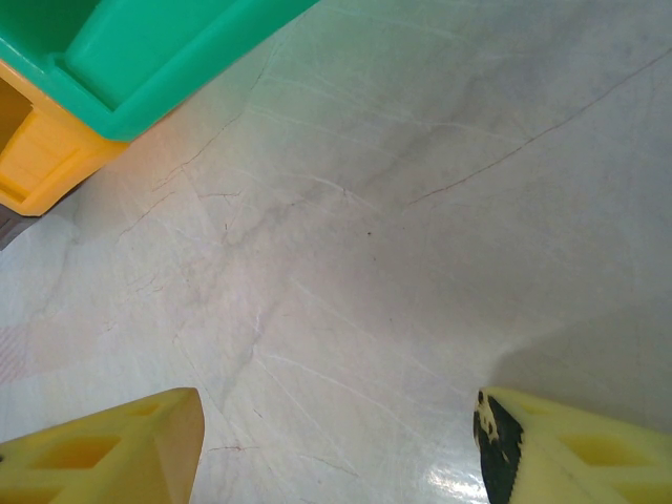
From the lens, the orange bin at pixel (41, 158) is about 169 millimeters away.
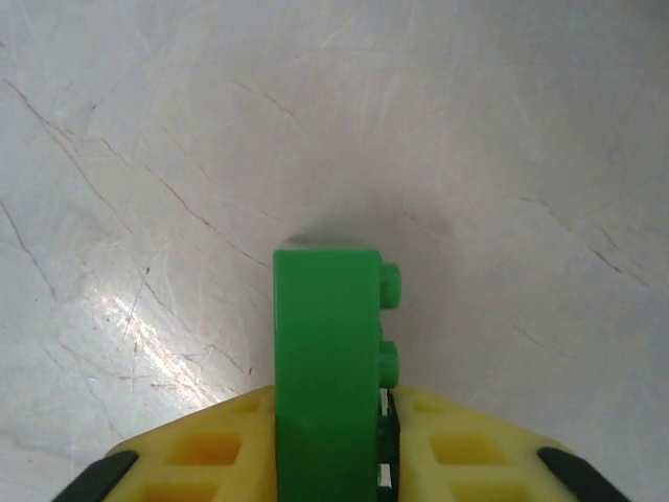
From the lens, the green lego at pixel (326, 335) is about 73 millimeters away.
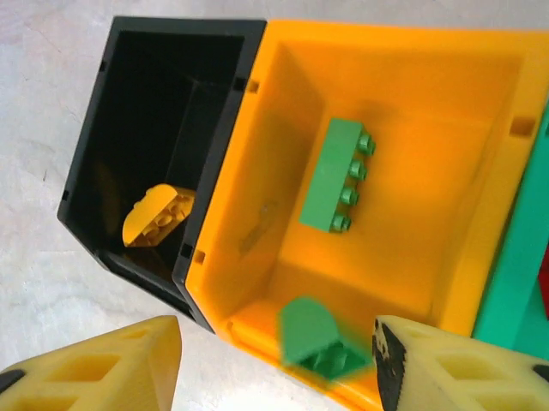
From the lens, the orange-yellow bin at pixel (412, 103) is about 179 millimeters away.
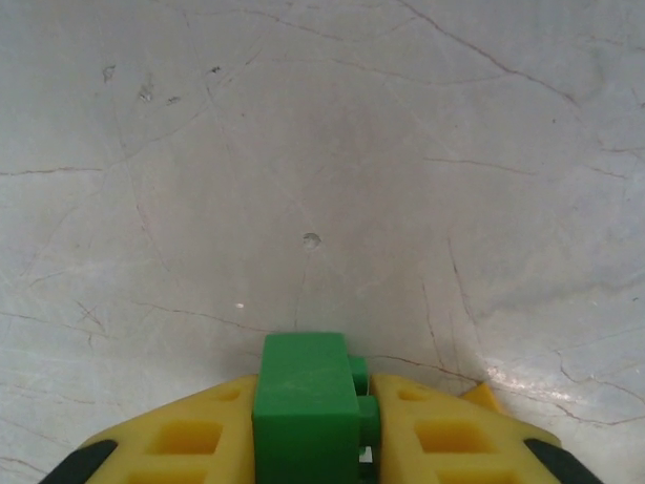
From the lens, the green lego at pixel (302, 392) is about 77 millimeters away.
